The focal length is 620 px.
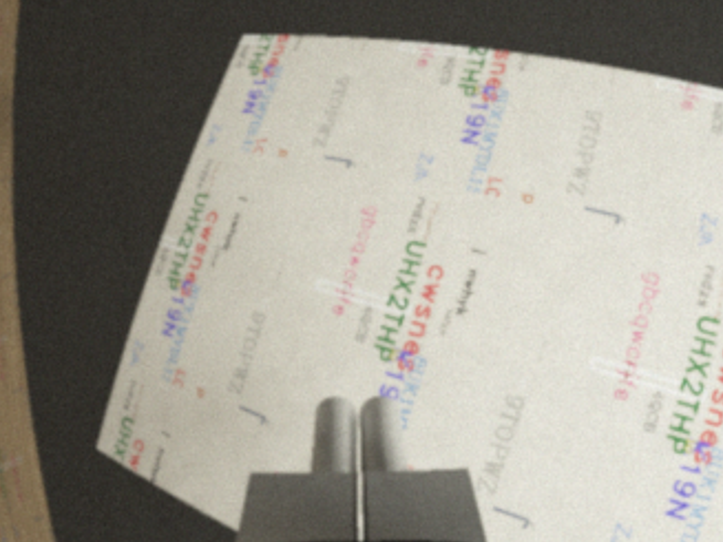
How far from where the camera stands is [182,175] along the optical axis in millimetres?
279

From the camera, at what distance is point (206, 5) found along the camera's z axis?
0.307 meters

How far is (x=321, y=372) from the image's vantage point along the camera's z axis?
0.742ft

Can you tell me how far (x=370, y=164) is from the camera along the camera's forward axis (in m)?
0.240

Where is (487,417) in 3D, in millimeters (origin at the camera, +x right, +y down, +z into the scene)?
(42, 48, 198)

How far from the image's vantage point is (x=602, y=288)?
0.193 m

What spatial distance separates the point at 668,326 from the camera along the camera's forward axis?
7.15 inches

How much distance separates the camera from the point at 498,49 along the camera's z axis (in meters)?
0.231

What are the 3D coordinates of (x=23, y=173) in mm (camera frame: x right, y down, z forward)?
(-207, -62, 339)

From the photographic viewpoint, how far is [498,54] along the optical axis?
0.230 meters

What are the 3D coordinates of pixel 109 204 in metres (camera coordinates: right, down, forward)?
(-0.128, -0.035, 0.296)

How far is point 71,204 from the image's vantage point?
310mm
